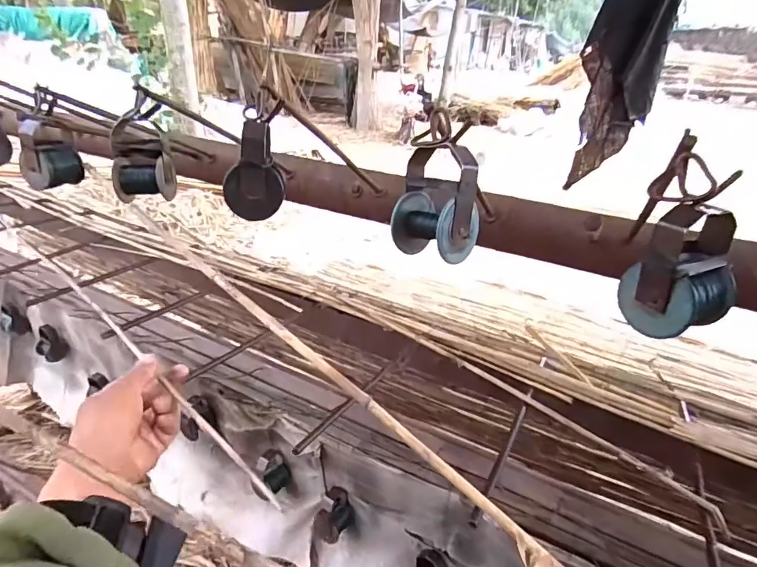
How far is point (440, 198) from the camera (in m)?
0.29
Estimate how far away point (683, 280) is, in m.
0.25
